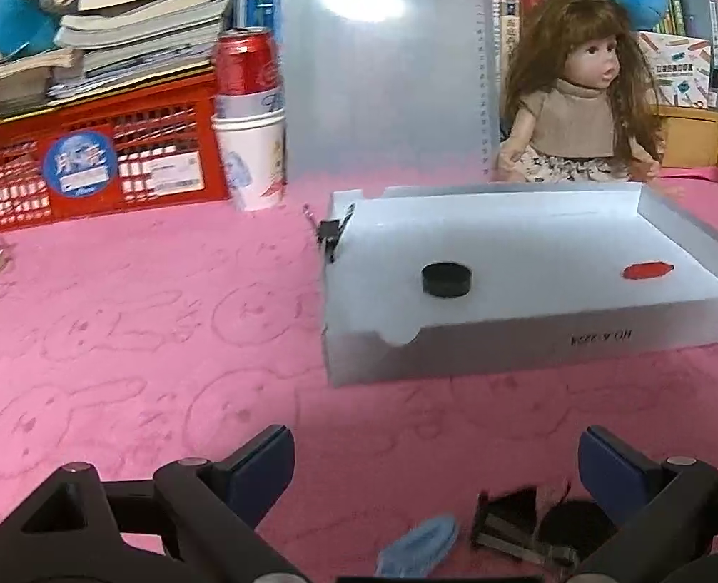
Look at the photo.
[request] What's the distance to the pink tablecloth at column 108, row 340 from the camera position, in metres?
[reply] 0.335 m.
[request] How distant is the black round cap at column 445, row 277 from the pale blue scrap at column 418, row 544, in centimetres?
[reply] 19.9 cm.
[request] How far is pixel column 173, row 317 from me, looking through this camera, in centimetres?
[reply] 35.5 cm.
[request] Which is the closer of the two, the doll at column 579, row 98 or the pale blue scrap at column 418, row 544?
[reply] The pale blue scrap.
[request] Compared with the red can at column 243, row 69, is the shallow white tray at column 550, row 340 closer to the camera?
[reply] Yep.
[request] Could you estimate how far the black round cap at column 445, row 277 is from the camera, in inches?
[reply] 13.8 in.
